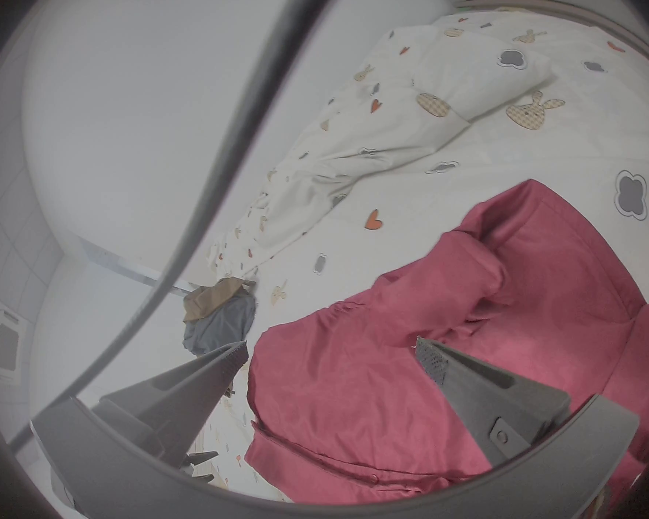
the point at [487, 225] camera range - 5.2 in.
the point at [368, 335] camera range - 9.2 in.
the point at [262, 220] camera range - 24.3 in.
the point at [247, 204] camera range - 42.5 in.
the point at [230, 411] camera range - 20.9 in.
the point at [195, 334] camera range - 22.3 in.
